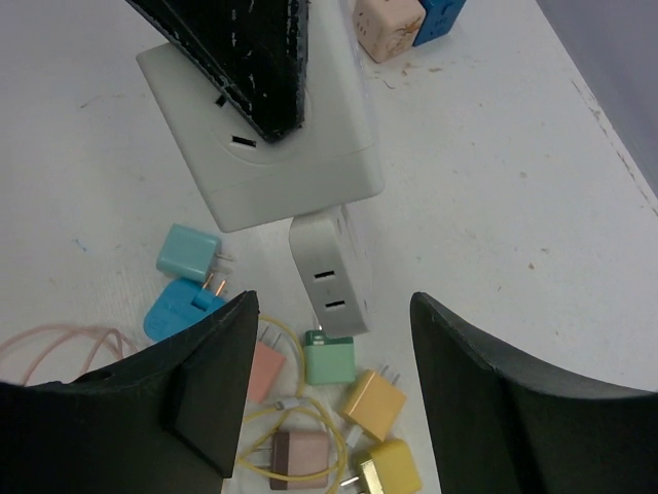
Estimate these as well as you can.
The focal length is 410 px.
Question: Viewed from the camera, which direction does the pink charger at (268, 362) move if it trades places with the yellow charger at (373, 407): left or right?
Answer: right

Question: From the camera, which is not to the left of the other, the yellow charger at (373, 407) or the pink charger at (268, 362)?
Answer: the yellow charger

